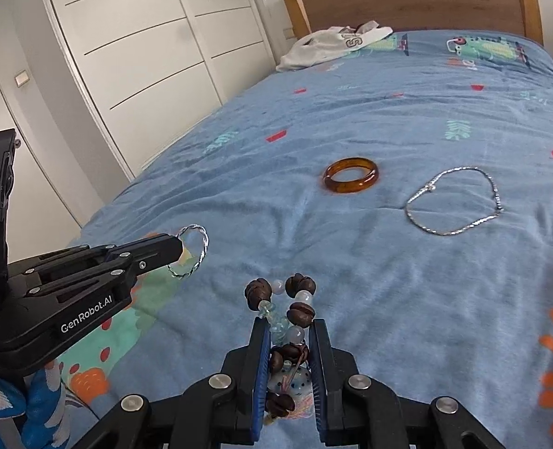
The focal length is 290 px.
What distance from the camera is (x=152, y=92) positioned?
1.178 m

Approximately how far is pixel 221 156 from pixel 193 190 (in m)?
0.127

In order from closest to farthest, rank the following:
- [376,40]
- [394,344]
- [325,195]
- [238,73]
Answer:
[394,344], [325,195], [376,40], [238,73]

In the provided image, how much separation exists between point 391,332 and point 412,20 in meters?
1.749

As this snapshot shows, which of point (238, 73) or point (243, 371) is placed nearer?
point (243, 371)

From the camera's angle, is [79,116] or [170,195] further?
[79,116]

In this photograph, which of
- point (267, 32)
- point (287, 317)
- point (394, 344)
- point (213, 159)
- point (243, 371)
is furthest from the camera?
point (267, 32)

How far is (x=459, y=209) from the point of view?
27.1 cm

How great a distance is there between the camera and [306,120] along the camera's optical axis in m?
0.601

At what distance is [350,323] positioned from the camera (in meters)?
0.226

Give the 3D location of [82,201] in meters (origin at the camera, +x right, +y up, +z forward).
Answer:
(-1.178, 0.171, 1.453)

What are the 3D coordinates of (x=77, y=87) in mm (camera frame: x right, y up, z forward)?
(-811, 584, 865)

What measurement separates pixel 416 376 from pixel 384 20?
1.814 metres

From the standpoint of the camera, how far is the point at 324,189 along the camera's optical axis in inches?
14.87

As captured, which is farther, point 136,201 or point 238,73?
point 238,73

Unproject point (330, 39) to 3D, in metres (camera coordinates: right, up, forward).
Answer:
(0.260, 0.949, 1.222)

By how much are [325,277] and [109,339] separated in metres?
0.291

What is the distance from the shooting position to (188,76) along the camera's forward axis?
4.375 feet

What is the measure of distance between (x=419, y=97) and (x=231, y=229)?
516 mm

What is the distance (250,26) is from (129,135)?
122.1cm

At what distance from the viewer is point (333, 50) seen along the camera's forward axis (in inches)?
47.43

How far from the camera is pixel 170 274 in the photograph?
358 millimetres

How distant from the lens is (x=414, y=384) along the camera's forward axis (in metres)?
0.163
